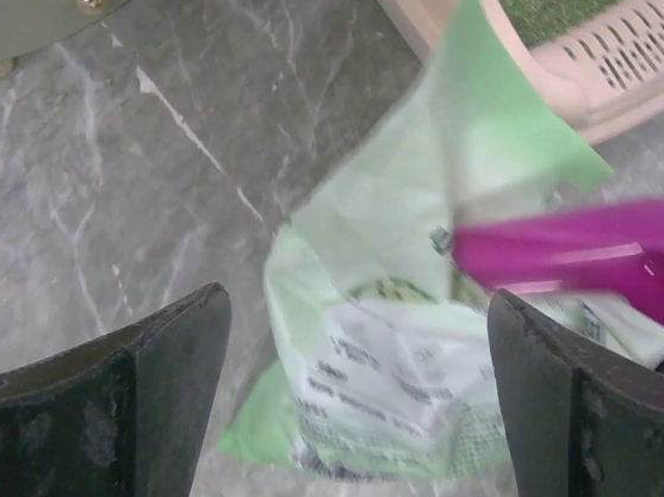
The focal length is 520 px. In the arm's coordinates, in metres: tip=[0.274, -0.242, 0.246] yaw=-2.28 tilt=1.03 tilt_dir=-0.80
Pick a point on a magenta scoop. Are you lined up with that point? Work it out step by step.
Magenta scoop: at (649, 249)
Going straight down, the gripper lands at: (332, 298)
Error right in the image ≈ 0.111 m
Error up in the image ≈ 0.018 m
Image right, in the arm's axes = (cos(yaw), sin(yaw)) = (cos(-2.28), sin(-2.28)) = (-0.651, -0.759)
Image up, in the arm's axes = (-sin(yaw), cos(yaw)) = (0.759, -0.651)
Move = error right × image right + error up × image up = 0.111 × (-0.651, -0.759) + 0.018 × (0.759, -0.651) = (-0.059, -0.096) m
New position = tip + move = (0.274, -0.242) + (-0.059, -0.096) = (0.215, -0.338) m
Distance to move = √((-0.059)² + (-0.096)²) = 0.113 m
Lined up (within 0.02 m)? 0.113 ≥ 0.02, so no
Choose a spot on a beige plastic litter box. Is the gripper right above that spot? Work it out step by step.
Beige plastic litter box: at (609, 73)
Going straight down, the gripper lands at: (332, 298)
Error right in the image ≈ 0.175 m
Error up in the image ≈ 0.143 m
Image right, in the arm's axes = (cos(yaw), sin(yaw)) = (cos(-2.28), sin(-2.28)) = (-0.651, -0.759)
Image up, in the arm's axes = (-sin(yaw), cos(yaw)) = (0.759, -0.651)
Move = error right × image right + error up × image up = 0.175 × (-0.651, -0.759) + 0.143 × (0.759, -0.651) = (-0.005, -0.226) m
New position = tip + move = (0.274, -0.242) + (-0.005, -0.226) = (0.269, -0.468) m
Distance to move = √((-0.005)² + (-0.226)²) = 0.226 m
Lined up (within 0.02 m)? 0.226 ≥ 0.02, so no
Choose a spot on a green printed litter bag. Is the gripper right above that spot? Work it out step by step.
Green printed litter bag: at (371, 403)
Going straight down, the gripper lands at: (332, 298)
Error right in the image ≈ 0.021 m
Error up in the image ≈ -0.054 m
Image right, in the arm's axes = (cos(yaw), sin(yaw)) = (cos(-2.28), sin(-2.28)) = (-0.651, -0.759)
Image up, in the arm's axes = (-sin(yaw), cos(yaw)) = (0.759, -0.651)
Move = error right × image right + error up × image up = 0.021 × (-0.651, -0.759) + (-0.054) × (0.759, -0.651) = (-0.055, 0.019) m
New position = tip + move = (0.274, -0.242) + (-0.055, 0.019) = (0.219, -0.223) m
Distance to move = √((-0.055)² + 0.019²) = 0.058 m
Lined up (within 0.02 m)? 0.058 ≥ 0.02, so no
